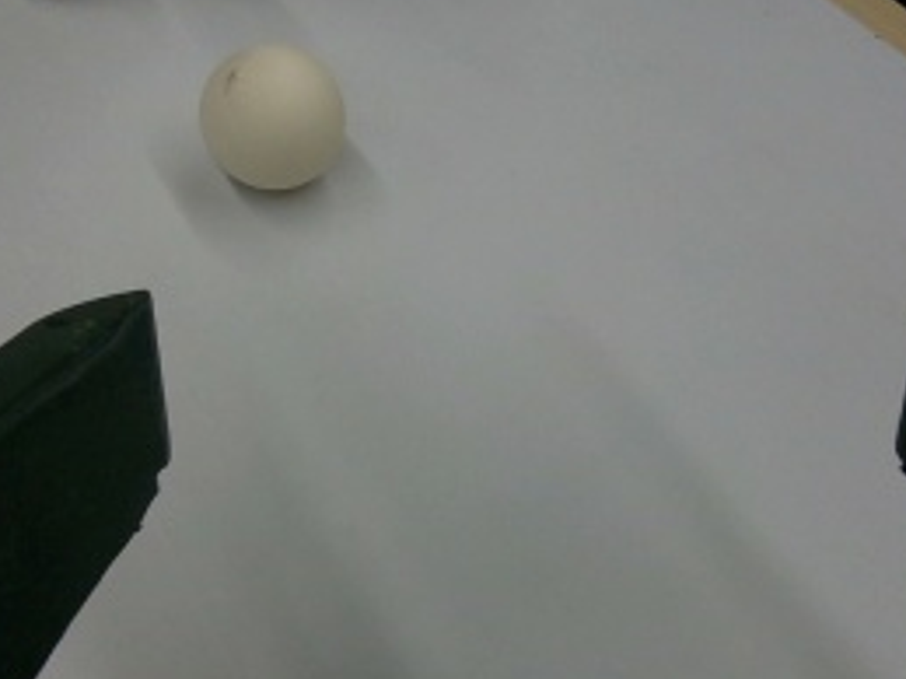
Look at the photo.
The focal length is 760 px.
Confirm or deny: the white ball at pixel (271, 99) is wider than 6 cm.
no
